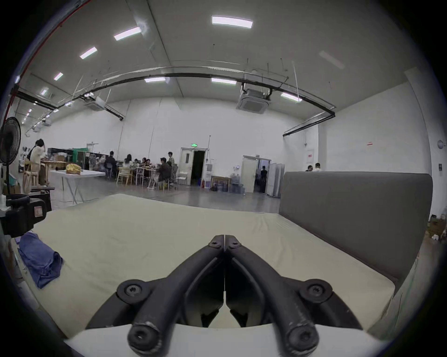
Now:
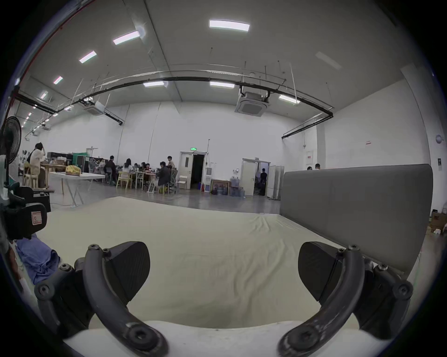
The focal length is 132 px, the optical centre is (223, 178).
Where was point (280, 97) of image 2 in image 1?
[282, 95]
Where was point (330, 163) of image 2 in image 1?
[330, 163]
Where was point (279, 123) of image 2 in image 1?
[281, 121]
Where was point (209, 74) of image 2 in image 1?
[211, 71]
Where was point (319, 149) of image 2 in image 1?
[320, 148]
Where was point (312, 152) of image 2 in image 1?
[313, 151]
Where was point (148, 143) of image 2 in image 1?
[149, 139]
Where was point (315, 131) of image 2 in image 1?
[317, 130]
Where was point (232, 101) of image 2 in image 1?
[234, 98]
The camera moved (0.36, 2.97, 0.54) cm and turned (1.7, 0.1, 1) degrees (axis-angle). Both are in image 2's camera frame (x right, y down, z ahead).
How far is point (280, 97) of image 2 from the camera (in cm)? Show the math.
Match in image 1: (282, 95)
Lens distortion: too large to triangulate
Estimated depth ~ 546.3 cm
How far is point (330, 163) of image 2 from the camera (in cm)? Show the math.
Match in image 1: (330, 163)
Lens distortion: too large to triangulate
Estimated depth ~ 610.1 cm
